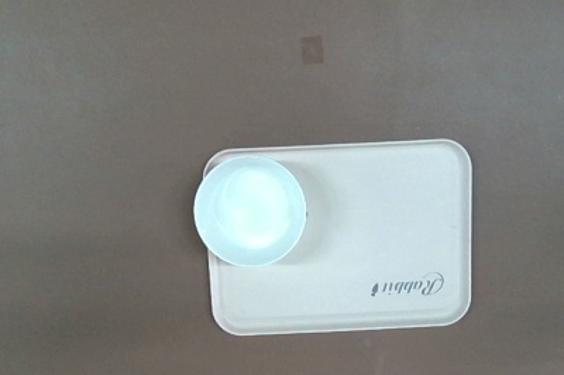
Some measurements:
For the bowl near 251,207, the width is 12 centimetres.
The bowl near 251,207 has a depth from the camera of 62 centimetres.
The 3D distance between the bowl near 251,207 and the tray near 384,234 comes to 16 centimetres.
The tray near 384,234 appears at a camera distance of 64 centimetres.
